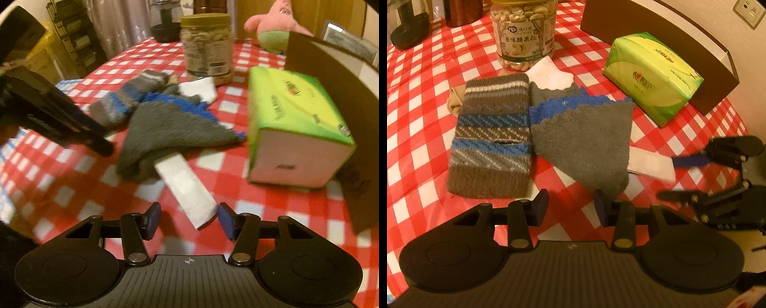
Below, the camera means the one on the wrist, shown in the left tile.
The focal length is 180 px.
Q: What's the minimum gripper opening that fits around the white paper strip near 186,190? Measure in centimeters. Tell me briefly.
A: Looks like 3.0 cm.
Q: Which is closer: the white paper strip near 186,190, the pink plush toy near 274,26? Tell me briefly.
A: The white paper strip is in front.
